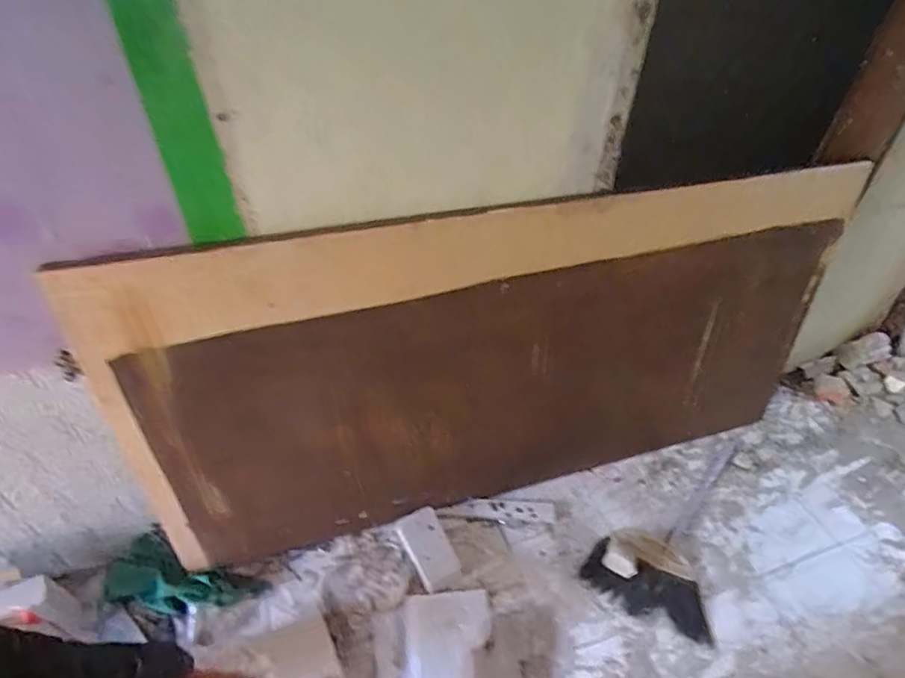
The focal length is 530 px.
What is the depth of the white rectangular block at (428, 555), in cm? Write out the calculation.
Endpoints: (411, 514), (448, 587)
True size: about 22.7 cm
Size in the image = sqrt((448 - 411)^2 + (587 - 514)^2) = 82 px
Distance from the camera = focal length * true size / size in the image = 530 * 22.7 / 82 = 146.7 cm
